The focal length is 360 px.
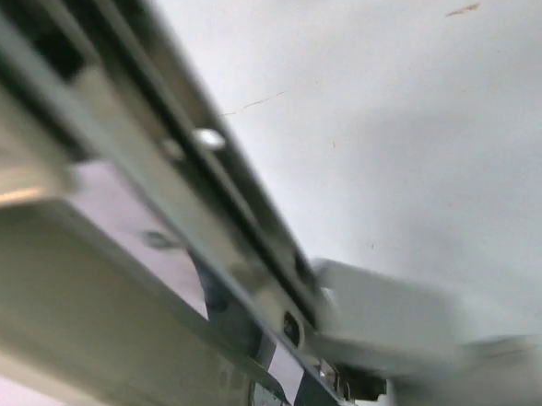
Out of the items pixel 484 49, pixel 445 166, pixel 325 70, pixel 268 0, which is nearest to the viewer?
pixel 484 49

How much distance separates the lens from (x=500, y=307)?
13.7 centimetres

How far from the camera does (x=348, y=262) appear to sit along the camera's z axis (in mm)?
228

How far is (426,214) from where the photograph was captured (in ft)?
0.513

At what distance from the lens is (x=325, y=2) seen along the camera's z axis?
0.170 m

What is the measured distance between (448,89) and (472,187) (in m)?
0.036

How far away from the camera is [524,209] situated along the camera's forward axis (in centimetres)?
11.7

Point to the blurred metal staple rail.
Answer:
[197,203]

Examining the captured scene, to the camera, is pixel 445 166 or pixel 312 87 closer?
pixel 445 166

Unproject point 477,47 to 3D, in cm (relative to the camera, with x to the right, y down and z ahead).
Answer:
(6.5, -4.9, 11.4)

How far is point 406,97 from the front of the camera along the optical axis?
14.6 cm

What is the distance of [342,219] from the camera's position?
0.717 feet

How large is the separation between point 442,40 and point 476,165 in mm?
45

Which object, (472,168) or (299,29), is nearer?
(472,168)

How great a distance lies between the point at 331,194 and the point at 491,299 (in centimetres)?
10.4

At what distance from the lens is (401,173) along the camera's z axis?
16.2 centimetres

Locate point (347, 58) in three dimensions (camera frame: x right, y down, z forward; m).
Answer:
(0.036, -0.068, 0.170)
